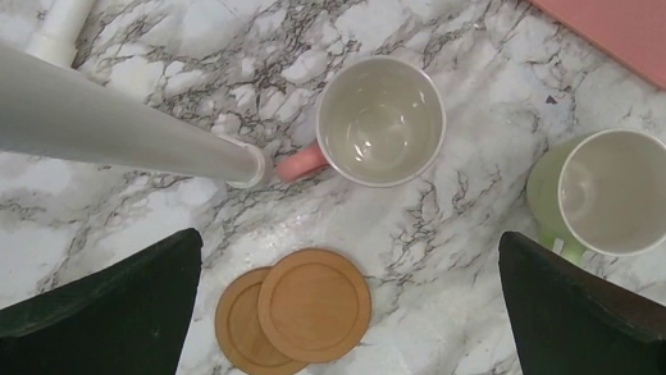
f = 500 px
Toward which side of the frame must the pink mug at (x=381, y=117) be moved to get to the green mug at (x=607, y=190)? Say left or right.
right
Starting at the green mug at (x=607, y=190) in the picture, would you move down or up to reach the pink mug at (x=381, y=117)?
up
